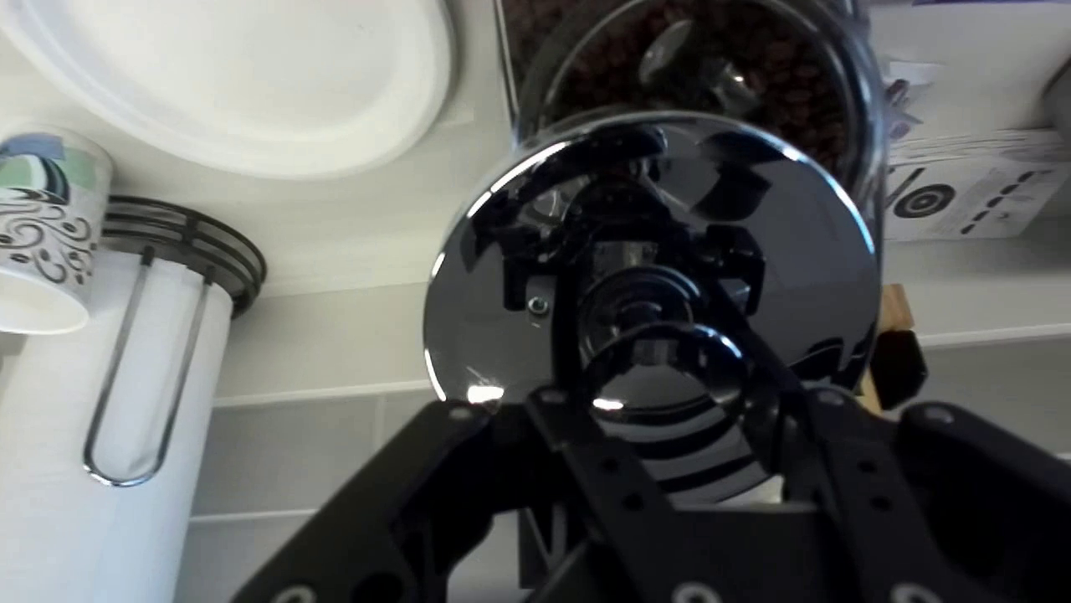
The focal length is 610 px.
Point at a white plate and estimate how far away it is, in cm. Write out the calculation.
Location: (277, 89)
Edge pixels: (63, 89), (447, 89)
Apparent span = 447 − 63 = 384 px
Physical span ≈ 21.8 cm
Depth = focal length × physical span ÷ apparent span = 610 × 21.8 ÷ 384 = 34.6 cm
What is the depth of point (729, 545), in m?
0.09
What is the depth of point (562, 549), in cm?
10.3
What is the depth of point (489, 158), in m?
0.44
